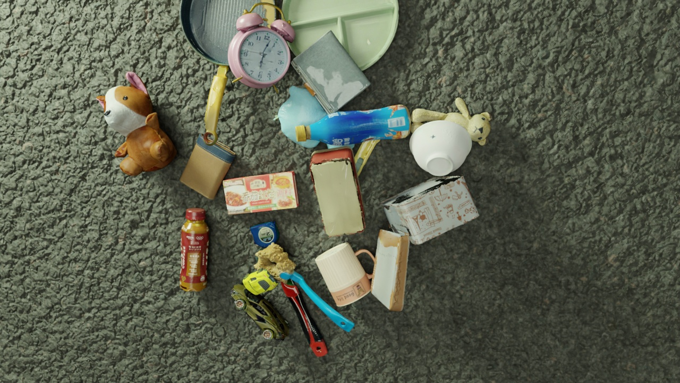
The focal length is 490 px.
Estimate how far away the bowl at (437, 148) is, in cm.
92.2
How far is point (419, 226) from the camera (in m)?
0.83
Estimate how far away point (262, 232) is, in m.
1.03
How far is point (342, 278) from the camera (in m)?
0.96
